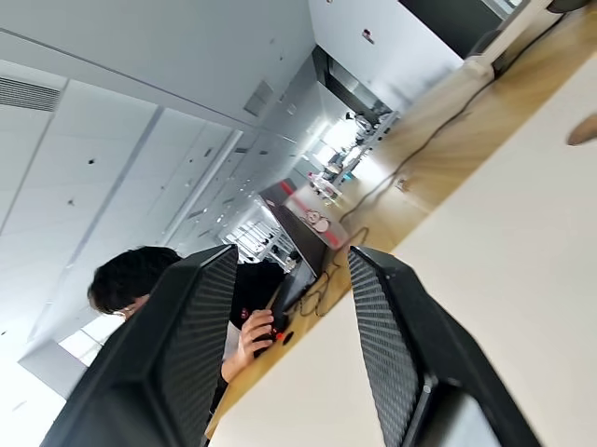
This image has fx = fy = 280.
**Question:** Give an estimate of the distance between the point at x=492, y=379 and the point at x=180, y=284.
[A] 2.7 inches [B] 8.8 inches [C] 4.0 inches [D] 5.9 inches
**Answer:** [A]

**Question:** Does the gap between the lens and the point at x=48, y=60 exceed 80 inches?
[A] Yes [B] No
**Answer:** [B]

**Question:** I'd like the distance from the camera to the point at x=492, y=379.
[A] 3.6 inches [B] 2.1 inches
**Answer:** [B]

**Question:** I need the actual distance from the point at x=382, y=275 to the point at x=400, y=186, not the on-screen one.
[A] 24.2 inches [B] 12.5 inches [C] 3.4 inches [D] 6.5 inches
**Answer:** [A]

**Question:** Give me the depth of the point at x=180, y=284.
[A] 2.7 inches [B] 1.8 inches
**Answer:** [A]

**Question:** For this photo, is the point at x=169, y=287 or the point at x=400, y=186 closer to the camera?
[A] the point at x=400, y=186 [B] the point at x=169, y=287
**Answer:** [B]

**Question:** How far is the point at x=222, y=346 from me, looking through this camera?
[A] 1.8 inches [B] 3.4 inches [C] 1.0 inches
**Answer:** [B]

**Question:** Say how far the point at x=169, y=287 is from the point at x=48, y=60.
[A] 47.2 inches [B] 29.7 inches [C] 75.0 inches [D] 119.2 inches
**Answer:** [C]

